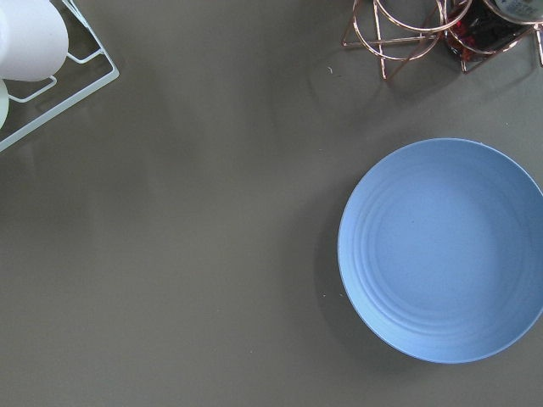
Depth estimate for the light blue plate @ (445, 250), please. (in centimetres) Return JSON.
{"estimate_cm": 42.1}
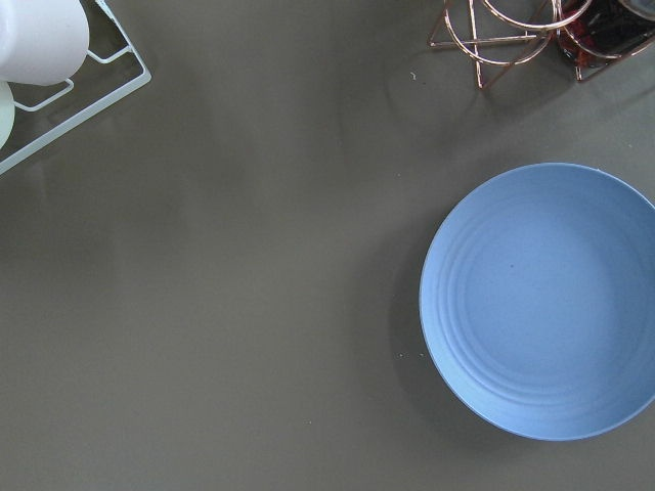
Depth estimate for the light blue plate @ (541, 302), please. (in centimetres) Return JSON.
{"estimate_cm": 41.1}
